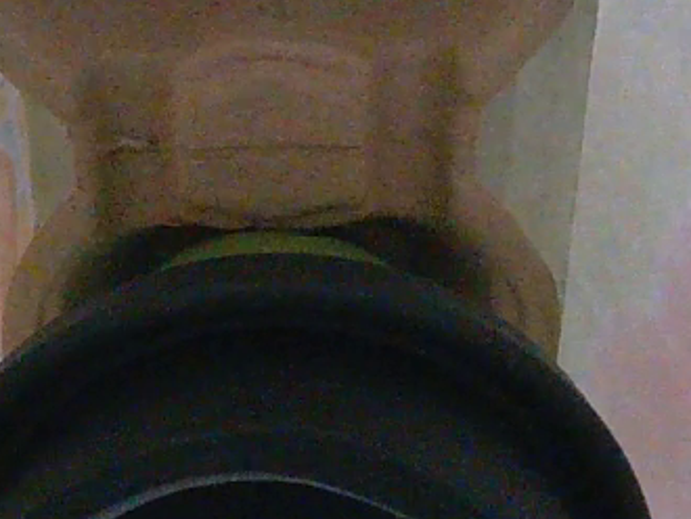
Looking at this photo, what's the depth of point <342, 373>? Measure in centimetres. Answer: Approx. 7.6 cm.
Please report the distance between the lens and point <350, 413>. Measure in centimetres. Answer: Approx. 7.1 cm.
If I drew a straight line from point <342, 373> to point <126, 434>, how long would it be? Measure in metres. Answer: Approx. 0.020 m.
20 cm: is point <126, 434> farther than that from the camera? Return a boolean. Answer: False
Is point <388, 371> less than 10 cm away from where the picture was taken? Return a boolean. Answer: True
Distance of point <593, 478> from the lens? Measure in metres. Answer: Approx. 0.088 m.
